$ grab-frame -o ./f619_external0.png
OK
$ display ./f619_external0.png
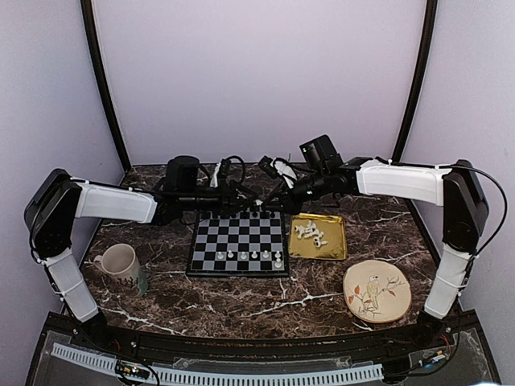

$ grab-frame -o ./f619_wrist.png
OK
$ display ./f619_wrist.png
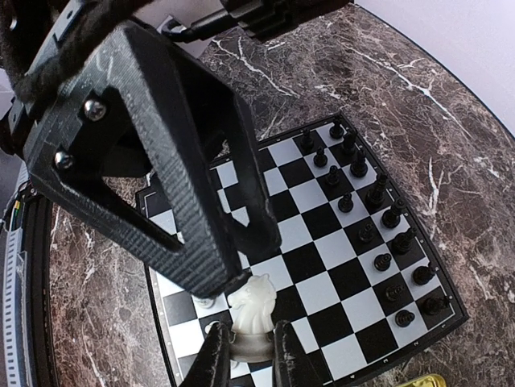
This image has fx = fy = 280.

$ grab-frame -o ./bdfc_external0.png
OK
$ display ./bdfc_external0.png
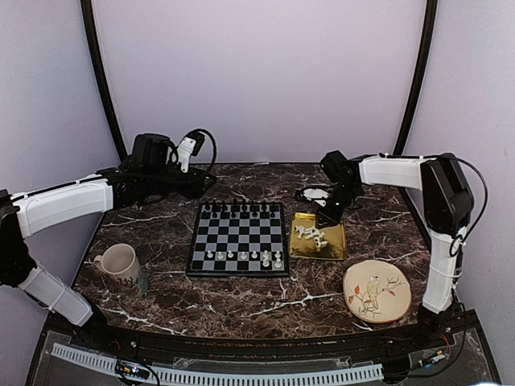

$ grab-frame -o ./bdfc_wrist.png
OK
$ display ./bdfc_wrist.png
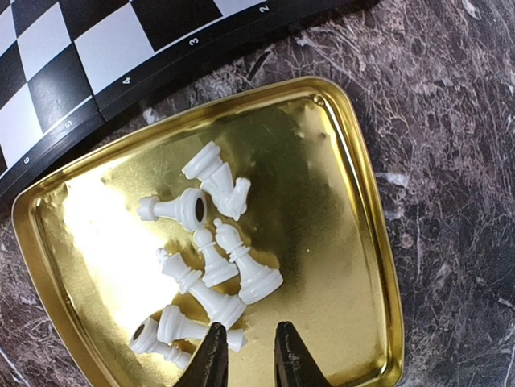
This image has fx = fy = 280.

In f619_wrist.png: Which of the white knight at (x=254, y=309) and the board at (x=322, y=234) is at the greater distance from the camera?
The board

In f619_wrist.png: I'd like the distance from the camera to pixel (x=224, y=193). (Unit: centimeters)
30.1 cm

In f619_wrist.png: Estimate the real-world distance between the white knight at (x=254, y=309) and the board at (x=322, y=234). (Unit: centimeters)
18.0 cm

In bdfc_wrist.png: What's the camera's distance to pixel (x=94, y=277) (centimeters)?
12.4 cm

